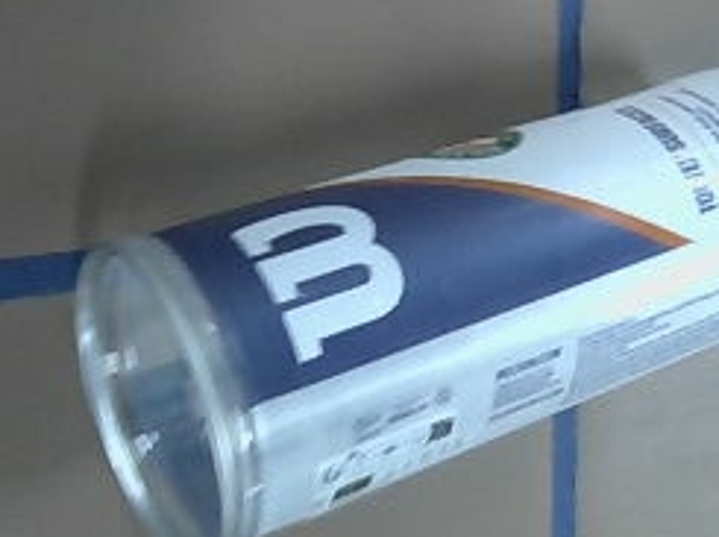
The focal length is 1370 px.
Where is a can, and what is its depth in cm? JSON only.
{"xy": [300, 350], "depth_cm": 28.5}
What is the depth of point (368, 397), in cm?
29.4
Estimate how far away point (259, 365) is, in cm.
28.0
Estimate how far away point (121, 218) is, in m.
0.333
